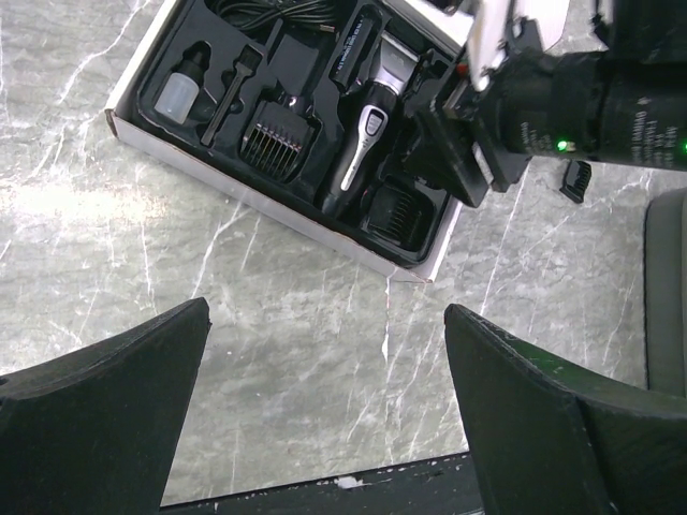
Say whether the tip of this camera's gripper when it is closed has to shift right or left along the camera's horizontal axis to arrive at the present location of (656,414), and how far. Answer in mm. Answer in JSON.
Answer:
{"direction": "right", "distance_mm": 44}

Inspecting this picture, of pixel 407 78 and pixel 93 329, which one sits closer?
pixel 93 329

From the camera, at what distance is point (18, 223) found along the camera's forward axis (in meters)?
0.293

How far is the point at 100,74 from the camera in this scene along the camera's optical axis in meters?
0.315

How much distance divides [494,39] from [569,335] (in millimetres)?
409

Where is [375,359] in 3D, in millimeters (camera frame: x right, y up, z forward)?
(32, -96, 404)

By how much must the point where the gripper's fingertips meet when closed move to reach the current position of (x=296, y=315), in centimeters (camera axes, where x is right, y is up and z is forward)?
(-3.4, -3.2, 22.4)

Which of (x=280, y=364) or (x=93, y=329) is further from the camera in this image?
(x=280, y=364)

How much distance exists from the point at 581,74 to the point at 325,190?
192 millimetres

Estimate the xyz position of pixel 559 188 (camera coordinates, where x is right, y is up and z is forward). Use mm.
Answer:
(267, 88, 512)

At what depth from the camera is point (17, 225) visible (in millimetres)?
292

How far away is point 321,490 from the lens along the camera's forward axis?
0.377 m

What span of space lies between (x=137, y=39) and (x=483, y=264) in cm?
38.6

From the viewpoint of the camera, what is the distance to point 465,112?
23.4 centimetres

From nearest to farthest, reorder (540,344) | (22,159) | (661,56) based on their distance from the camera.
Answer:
(661,56)
(22,159)
(540,344)

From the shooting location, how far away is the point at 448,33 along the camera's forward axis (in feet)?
1.216

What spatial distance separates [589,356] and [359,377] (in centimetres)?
32.5

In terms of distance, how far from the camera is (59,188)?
0.993ft

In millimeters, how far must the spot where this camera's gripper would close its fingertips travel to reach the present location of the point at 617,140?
174

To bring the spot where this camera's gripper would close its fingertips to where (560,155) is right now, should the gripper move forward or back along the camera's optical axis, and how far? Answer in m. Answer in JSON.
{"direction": "forward", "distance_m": 0.088}

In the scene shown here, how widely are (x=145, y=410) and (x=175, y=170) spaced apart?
27.1 centimetres

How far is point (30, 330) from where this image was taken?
11.57 inches

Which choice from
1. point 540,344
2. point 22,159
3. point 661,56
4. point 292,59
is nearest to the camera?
point 661,56

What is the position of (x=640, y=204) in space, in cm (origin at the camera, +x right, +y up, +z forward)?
(41.4, 7.8, 57.7)

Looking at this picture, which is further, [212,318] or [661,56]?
[212,318]

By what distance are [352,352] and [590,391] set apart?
32.9cm

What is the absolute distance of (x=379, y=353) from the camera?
1.332 feet
